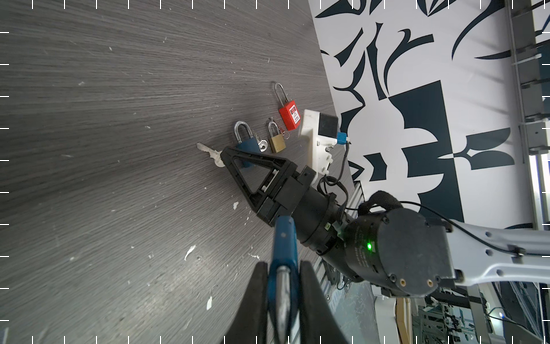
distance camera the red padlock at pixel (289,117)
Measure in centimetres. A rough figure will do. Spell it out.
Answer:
Thirty-eight centimetres
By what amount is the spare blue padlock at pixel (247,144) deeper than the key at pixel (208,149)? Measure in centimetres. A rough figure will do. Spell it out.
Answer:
Four centimetres
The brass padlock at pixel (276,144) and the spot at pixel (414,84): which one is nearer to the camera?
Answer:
The brass padlock at pixel (276,144)
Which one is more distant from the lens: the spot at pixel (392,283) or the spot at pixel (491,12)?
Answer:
The spot at pixel (491,12)
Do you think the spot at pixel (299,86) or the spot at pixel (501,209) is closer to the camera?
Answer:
The spot at pixel (299,86)
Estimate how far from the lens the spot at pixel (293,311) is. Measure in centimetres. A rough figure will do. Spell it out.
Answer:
Seven centimetres
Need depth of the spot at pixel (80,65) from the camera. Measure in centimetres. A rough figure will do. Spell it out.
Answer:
Sixteen centimetres
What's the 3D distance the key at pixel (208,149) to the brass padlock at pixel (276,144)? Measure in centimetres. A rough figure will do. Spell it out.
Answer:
Fourteen centimetres
